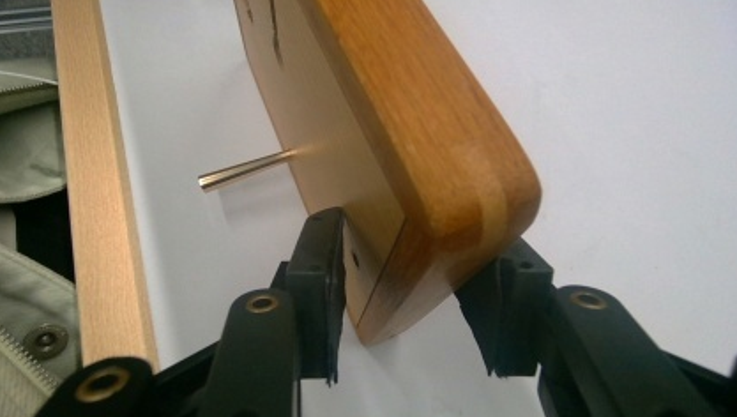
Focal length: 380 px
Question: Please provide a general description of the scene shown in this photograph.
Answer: A dark gripper with two jaws is positioned around one end of a wooden object with rounded corners, above a white surface. A thin metal rod projects from the flat face of the object. Along the left side are a pale wooden strip and some light-coloured fabric with a zip and a snap fastener.

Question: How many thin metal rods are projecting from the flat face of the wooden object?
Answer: One rod.

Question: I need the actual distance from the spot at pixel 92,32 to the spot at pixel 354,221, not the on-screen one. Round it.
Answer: They're about 24 cm apart.

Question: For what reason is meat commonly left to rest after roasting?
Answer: Resting allows the meat to retain more of its juices when it is carved.

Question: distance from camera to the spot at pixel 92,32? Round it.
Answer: The depth is 23 cm.

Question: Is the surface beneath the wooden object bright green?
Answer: No, the surface beneath the wooden object is white.

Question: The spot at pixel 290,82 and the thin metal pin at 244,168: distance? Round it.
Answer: 8 cm

